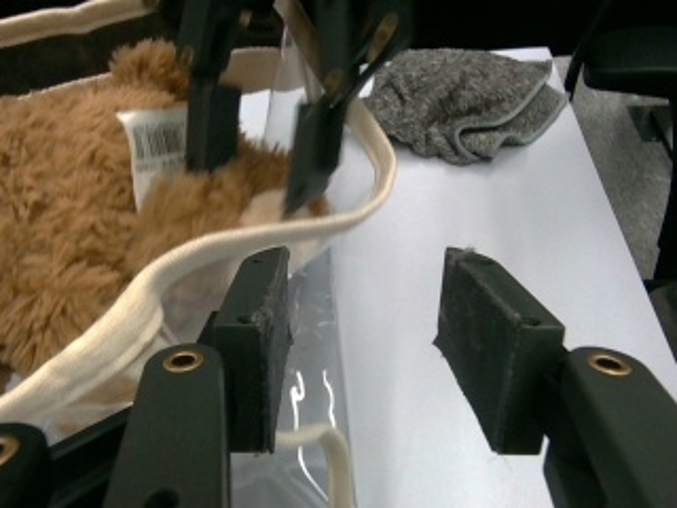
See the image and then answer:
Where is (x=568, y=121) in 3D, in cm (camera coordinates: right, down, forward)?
(19.8, -11.4, 40.0)

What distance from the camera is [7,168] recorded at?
6.97 inches

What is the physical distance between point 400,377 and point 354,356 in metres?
0.03

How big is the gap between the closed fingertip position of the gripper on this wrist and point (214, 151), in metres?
0.09

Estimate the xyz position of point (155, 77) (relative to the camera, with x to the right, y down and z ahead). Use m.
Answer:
(-0.078, -0.075, 0.192)

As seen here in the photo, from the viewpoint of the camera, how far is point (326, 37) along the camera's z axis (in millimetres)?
136

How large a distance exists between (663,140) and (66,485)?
160.5cm

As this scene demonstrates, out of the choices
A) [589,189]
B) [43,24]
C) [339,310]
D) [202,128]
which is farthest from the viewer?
[589,189]

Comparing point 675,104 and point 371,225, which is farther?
point 675,104

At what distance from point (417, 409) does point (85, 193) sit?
0.666 ft

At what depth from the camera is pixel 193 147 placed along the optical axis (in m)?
0.17

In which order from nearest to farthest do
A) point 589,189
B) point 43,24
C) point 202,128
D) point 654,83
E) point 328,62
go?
1. point 328,62
2. point 202,128
3. point 43,24
4. point 589,189
5. point 654,83

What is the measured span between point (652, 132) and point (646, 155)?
109 millimetres

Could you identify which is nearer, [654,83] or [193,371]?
[193,371]

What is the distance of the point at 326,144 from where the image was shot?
0.504 ft

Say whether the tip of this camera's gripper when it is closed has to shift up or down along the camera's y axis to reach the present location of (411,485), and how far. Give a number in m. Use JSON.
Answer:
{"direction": "down", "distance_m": 0.113}

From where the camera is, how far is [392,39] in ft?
0.44

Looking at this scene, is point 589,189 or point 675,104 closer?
point 589,189

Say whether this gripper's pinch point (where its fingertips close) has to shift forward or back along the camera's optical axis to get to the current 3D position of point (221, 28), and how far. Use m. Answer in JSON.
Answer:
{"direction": "forward", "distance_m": 0.041}

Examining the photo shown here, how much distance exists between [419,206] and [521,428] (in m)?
0.29

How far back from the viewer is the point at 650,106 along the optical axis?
4.598 ft

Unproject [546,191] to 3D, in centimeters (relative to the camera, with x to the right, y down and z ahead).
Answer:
(15.9, -4.8, 35.5)

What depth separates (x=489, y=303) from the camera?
8.1 cm

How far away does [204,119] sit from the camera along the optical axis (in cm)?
16.2

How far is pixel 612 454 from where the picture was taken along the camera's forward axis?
0.05m

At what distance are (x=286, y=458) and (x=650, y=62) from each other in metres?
0.42

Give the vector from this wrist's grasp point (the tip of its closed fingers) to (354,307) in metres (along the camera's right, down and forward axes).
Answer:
(0.004, 0.029, 0.198)
